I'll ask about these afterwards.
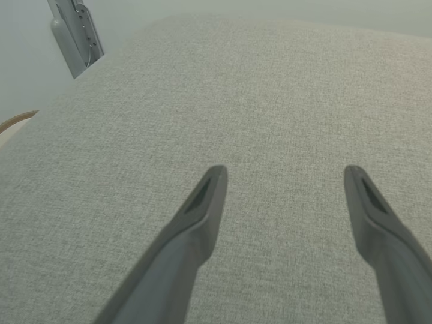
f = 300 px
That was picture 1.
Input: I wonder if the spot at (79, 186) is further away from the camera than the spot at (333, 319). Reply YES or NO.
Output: YES.
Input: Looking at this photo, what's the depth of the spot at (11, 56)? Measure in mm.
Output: 638
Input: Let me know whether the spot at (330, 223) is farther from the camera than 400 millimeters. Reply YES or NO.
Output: NO.
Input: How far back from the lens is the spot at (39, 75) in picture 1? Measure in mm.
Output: 718
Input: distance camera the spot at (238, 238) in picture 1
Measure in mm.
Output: 189
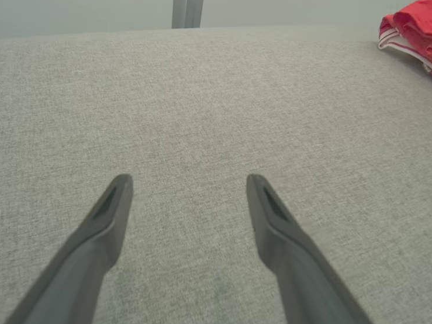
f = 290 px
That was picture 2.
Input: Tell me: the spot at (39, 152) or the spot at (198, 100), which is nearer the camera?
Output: spot at (39, 152)
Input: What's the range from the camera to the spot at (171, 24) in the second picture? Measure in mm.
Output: 653
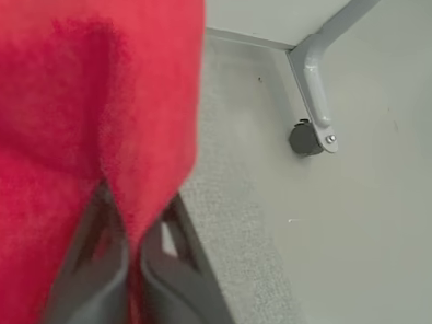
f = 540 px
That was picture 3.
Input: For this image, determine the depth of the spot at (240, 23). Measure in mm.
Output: 915
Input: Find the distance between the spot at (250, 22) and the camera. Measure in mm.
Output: 930
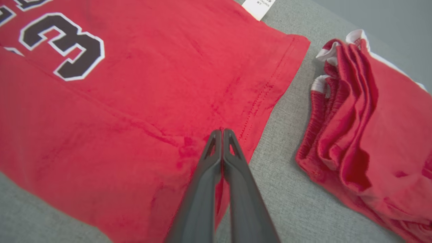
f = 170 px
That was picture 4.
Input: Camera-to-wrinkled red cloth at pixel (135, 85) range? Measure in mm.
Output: 134
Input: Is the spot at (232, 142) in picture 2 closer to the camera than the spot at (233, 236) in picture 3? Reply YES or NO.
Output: YES.
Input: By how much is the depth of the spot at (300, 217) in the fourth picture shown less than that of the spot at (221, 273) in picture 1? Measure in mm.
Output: 47
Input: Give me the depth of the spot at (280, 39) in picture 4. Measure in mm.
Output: 170
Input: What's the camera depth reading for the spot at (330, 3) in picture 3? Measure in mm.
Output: 973
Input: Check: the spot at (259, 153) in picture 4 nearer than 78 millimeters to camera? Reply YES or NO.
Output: NO.
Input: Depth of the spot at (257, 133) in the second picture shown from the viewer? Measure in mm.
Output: 223
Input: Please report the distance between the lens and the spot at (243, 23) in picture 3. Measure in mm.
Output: 919
